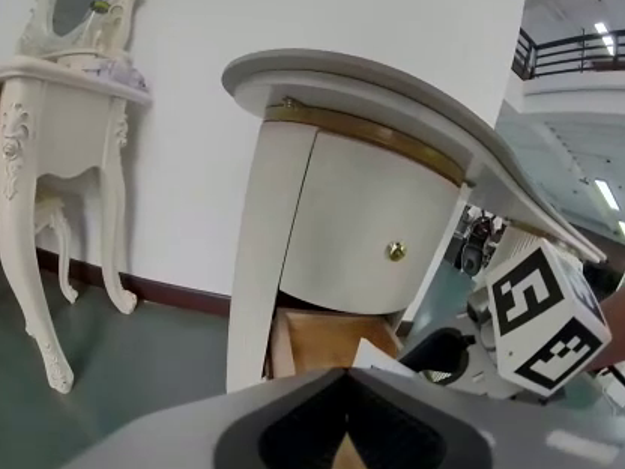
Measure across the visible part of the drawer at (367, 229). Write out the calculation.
Actual size: about 21.7 cm
Edge pixels: (343, 310), (391, 152)
Size in the image = sqrt((391 - 343)^2 + (310 - 152)^2) = 165 px
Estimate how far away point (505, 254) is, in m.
0.653
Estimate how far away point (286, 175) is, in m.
0.276
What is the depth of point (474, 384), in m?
0.155
